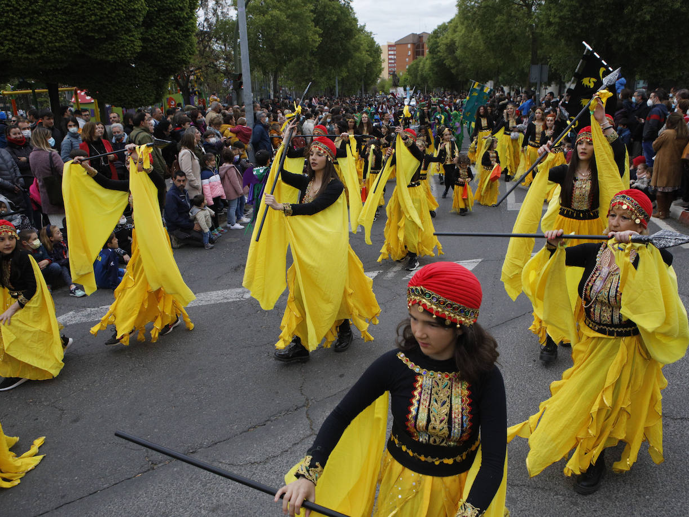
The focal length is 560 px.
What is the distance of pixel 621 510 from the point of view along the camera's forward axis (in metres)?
3.26

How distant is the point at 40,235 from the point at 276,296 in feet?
13.6

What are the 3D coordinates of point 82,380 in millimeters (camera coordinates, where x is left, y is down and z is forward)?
(2420, 1122, 5182)

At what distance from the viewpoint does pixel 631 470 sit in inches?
142

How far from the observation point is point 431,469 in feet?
7.25

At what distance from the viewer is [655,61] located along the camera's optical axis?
2068 cm

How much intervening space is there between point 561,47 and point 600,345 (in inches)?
990

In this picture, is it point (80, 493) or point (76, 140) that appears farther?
point (76, 140)

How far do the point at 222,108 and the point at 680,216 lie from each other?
13.6 meters

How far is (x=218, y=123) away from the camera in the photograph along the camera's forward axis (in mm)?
13116

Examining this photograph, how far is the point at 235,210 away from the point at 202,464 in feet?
31.1

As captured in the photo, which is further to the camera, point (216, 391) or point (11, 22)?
point (11, 22)

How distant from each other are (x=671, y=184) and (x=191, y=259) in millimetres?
8598

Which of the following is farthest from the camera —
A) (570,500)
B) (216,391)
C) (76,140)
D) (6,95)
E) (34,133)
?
(6,95)

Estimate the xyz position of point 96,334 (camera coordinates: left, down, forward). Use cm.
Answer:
(265, 82, 600)

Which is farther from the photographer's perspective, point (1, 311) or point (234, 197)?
point (234, 197)

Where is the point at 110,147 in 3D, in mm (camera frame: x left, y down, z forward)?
(3763, -1783, 9022)

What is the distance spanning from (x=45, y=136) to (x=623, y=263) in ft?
27.4

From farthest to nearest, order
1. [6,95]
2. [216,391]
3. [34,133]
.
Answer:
1. [6,95]
2. [34,133]
3. [216,391]

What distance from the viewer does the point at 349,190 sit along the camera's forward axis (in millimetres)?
7344

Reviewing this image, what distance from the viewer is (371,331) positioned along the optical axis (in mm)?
6031

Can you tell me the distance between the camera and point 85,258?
5706 millimetres

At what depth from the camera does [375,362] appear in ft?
7.56
